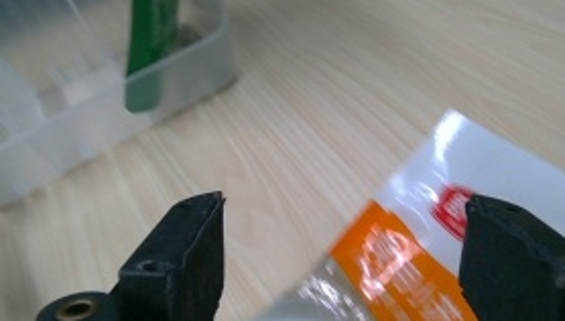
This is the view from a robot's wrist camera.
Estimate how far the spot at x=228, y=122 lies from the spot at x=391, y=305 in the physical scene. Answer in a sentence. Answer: The segment joining the spot at x=391, y=305 and the spot at x=228, y=122 has a length of 20.1 cm.
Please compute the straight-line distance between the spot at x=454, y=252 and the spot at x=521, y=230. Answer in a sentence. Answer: Between the spot at x=454, y=252 and the spot at x=521, y=230, the distance is 11.4 cm.
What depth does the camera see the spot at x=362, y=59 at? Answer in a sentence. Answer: Seen from the camera, the spot at x=362, y=59 lies at a depth of 35.5 cm.
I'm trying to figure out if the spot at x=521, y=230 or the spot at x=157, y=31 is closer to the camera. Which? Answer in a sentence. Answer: Between the spot at x=157, y=31 and the spot at x=521, y=230, the nearer to the camera turns out to be the spot at x=521, y=230.
